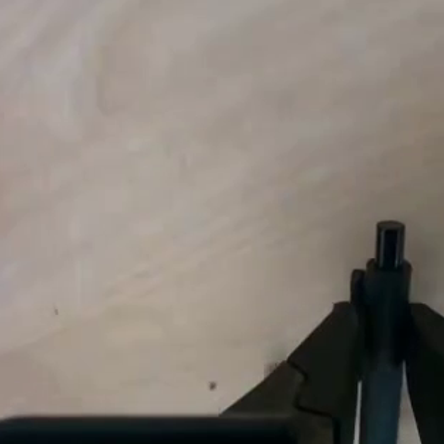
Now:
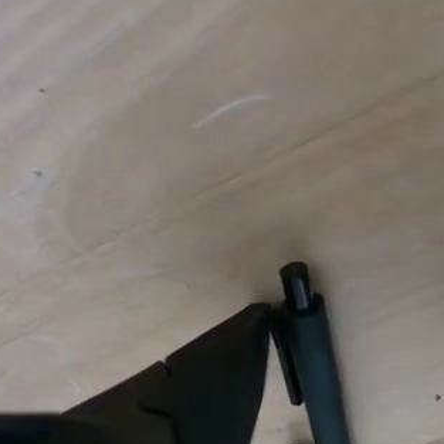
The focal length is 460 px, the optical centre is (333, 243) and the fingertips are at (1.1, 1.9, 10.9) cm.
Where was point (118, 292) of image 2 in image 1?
[130, 160]
